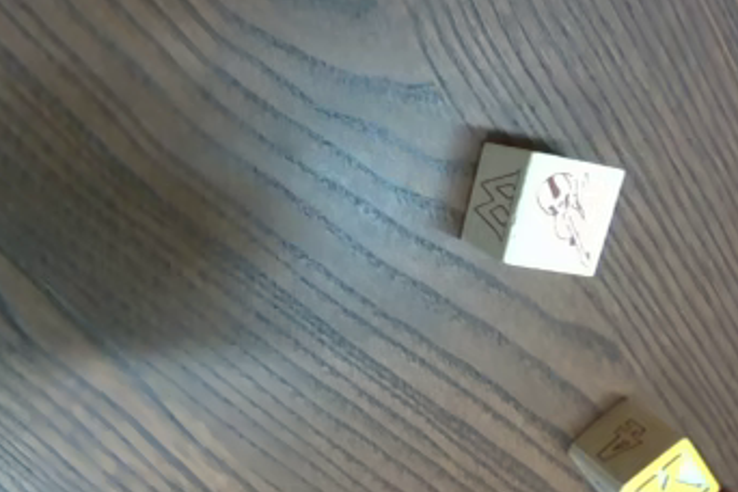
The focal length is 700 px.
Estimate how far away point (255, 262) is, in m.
0.207
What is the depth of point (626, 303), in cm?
24.1
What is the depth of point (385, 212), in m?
0.211
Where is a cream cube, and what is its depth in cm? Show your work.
Location: (544, 212)
Edges: (470, 193), (608, 228)
Size in pixels = √((608 - 470)² + (228 - 193)²) = 142 px
Physical size ≈ 4.0 cm
Depth = focal length × physical size / size in pixels = 700 × 4.0 / 142 = 19.7 cm
